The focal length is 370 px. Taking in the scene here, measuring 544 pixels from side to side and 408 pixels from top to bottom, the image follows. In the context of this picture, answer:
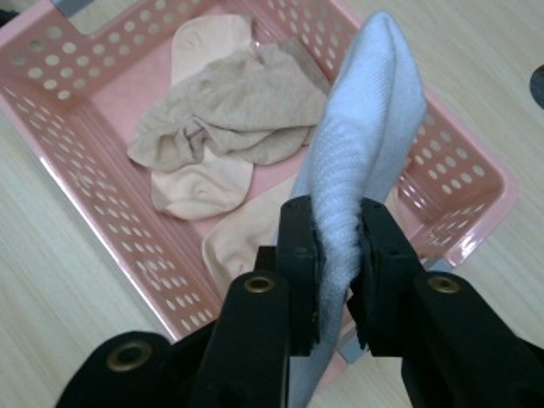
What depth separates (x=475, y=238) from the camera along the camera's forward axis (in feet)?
0.669

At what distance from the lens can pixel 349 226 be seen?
0.092 metres

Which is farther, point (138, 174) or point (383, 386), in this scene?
point (138, 174)

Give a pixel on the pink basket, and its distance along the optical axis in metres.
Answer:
(67, 182), 0.231 metres

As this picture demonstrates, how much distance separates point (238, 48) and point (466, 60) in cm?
19.9

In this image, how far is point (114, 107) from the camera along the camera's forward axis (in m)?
0.325

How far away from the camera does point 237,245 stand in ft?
0.945

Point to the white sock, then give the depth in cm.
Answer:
(364,153), 10.1 cm

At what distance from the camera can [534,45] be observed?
1.015ft

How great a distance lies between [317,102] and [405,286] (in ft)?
0.764

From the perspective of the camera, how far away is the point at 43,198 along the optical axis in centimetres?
31.6

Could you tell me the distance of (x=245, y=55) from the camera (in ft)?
1.012

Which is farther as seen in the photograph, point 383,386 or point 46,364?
point 46,364

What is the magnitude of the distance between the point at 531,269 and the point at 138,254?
292mm

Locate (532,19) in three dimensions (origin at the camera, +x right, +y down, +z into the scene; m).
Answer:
(0.235, -0.166, 0.313)

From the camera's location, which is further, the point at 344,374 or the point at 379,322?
the point at 344,374

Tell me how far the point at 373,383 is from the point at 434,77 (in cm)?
25.6

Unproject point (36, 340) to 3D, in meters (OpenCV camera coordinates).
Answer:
(-0.180, 0.105, 0.296)

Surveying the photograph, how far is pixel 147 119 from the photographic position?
31.3 centimetres
